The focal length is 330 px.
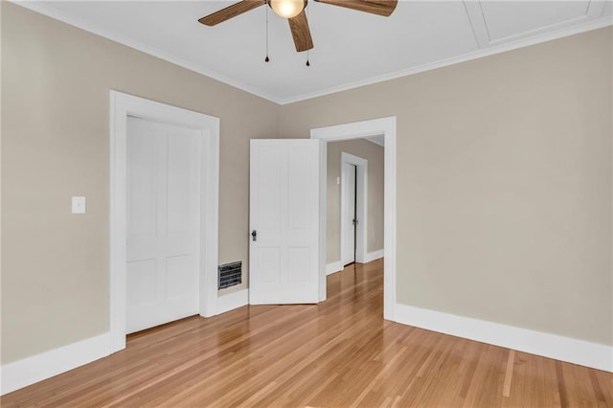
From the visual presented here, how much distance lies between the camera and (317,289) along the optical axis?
417 cm

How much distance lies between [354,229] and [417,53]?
13.7 ft

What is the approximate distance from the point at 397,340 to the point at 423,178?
1.61m

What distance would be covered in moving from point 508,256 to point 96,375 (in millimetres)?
3480

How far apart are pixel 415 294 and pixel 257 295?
1875 millimetres

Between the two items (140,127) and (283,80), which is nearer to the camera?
(140,127)

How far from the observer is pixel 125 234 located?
9.71 ft

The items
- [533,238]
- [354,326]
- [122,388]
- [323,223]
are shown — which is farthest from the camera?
[323,223]

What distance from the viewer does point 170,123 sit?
3.31m

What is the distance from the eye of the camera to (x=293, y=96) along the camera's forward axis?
4398mm

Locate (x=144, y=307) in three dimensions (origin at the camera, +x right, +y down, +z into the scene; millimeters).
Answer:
(-1618, 1036, 3305)

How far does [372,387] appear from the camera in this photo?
230 centimetres

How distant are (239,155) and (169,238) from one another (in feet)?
4.12

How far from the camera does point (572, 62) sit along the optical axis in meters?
2.70

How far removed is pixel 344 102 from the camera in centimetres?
401

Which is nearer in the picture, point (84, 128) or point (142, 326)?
point (84, 128)

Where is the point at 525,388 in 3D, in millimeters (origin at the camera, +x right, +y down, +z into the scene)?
(1520, 1281, 2303)

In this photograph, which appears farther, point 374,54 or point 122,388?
point 374,54

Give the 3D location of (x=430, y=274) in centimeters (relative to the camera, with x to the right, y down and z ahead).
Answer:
(126, 71, 337)

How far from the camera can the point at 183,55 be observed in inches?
127

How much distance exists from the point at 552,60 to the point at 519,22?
47 centimetres

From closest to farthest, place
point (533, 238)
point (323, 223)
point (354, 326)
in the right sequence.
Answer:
point (533, 238), point (354, 326), point (323, 223)

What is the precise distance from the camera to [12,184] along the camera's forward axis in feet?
7.48
